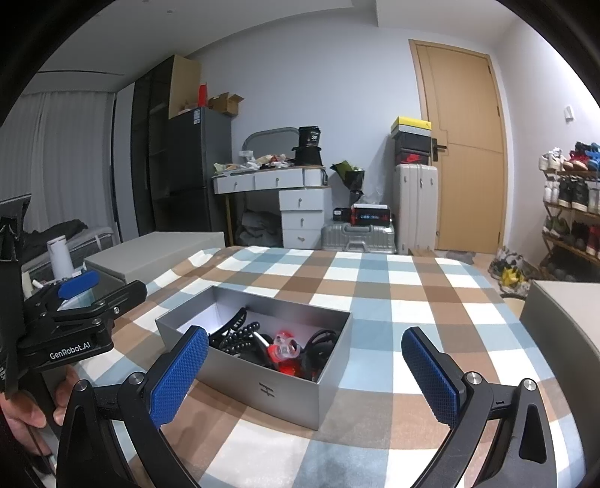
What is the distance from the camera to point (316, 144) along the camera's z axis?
5.178 feet

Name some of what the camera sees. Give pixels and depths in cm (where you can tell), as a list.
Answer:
- open grey box (262, 390): 15.6 cm
- black coiled band (318, 345)
- checked tablecloth (375, 300): 35.6 cm

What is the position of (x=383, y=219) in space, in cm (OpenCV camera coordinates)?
(47.1, -25.5, 134.3)

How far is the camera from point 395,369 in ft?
0.692

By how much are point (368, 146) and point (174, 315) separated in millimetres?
2028

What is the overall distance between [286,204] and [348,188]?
53.7 cm

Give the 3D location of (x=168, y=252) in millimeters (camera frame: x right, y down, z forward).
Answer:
(-345, -20, 504)

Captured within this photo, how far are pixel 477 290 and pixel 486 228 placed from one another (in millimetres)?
1995

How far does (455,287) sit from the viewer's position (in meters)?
0.371

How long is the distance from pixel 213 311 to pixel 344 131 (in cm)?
200.0

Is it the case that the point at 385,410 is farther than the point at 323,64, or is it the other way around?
the point at 323,64

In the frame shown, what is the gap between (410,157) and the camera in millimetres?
1423

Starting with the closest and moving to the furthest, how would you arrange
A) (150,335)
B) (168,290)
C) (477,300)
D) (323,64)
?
1. (150,335)
2. (477,300)
3. (168,290)
4. (323,64)

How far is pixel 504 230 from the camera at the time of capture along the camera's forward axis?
1625 millimetres

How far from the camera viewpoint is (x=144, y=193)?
2119 mm

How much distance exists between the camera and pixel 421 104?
4.992ft

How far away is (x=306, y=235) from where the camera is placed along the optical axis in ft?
5.787

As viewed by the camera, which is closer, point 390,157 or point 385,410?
point 385,410
